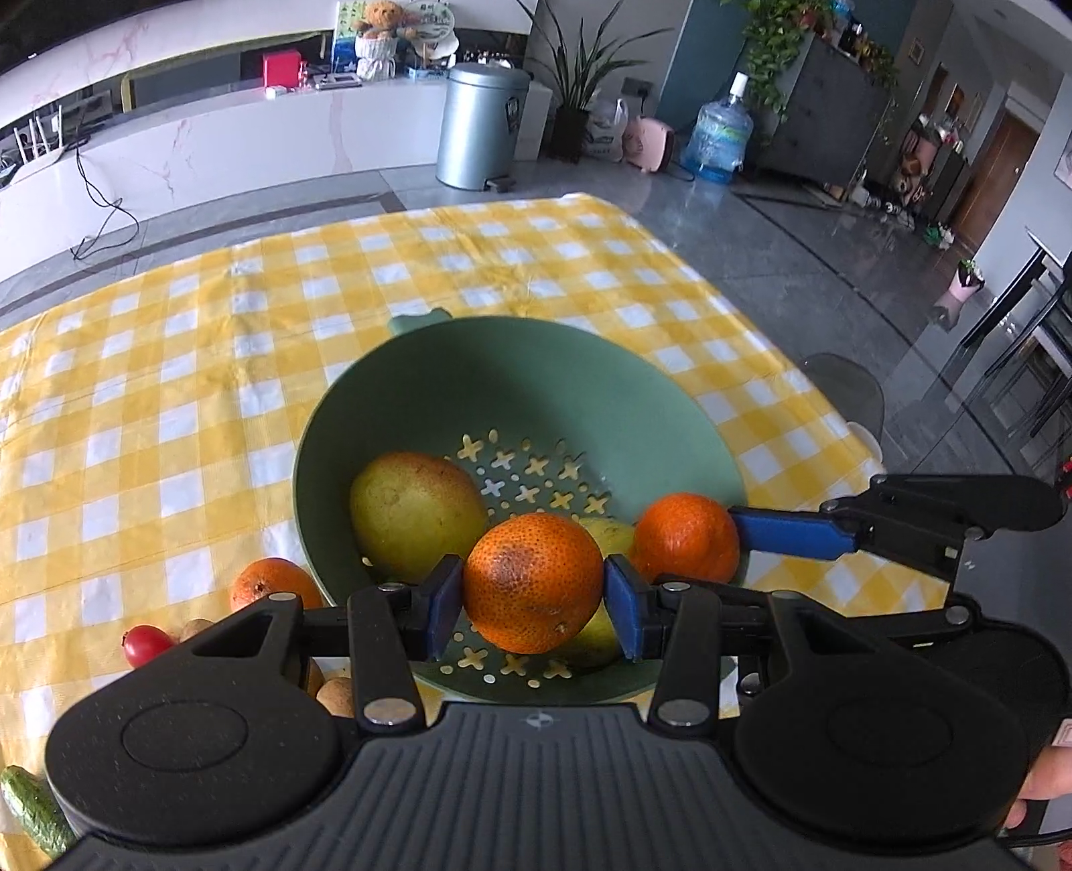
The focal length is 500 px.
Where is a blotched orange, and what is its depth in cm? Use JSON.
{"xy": [532, 583], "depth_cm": 12.8}
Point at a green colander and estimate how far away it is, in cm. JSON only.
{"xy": [704, 436], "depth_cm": 24.2}
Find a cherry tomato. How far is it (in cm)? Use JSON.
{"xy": [144, 644], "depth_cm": 16.5}
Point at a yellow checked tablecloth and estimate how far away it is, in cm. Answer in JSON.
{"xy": [167, 401], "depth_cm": 27.3}
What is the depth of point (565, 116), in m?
1.626
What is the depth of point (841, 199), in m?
2.727
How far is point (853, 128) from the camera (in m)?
2.179
